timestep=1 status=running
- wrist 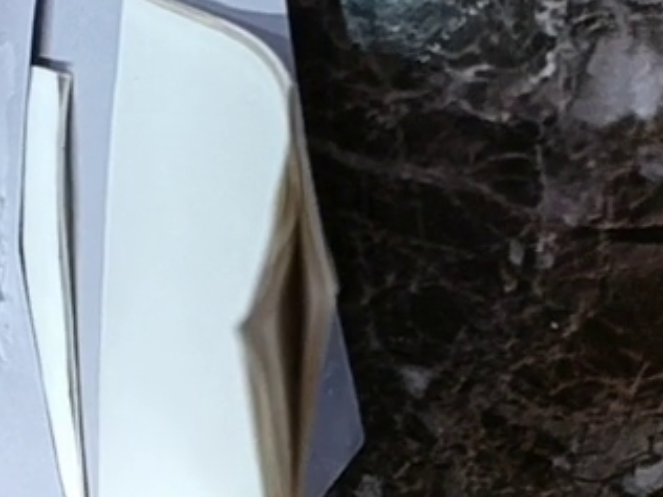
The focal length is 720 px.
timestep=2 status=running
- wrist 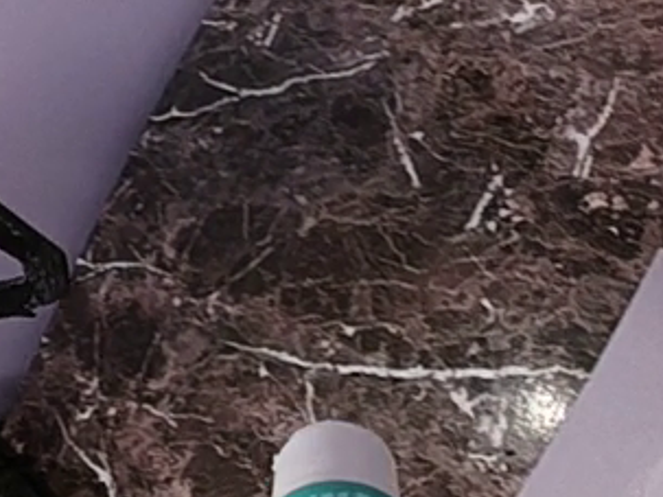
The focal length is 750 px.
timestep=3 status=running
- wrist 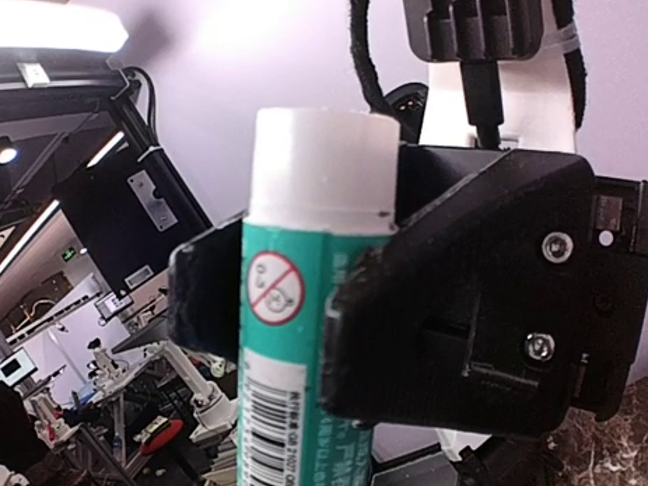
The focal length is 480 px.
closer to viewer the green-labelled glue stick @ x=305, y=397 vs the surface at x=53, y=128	The green-labelled glue stick @ x=305, y=397
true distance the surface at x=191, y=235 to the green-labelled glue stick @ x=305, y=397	0.629 m
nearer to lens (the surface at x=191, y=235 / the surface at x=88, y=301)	The surface at x=191, y=235
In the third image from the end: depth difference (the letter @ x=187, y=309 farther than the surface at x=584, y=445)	0.024 m
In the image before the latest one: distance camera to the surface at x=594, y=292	0.373 m
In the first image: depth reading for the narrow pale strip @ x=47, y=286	0.145 m
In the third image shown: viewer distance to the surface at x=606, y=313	0.108 m
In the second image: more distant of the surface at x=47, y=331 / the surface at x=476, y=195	The surface at x=47, y=331
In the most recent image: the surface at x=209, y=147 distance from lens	0.646 m
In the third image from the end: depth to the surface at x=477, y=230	0.092 m
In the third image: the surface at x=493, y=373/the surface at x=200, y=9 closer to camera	The surface at x=493, y=373
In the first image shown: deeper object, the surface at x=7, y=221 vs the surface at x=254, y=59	The surface at x=7, y=221
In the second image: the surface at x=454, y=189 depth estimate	0.459 m
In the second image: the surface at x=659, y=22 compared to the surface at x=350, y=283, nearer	The surface at x=659, y=22
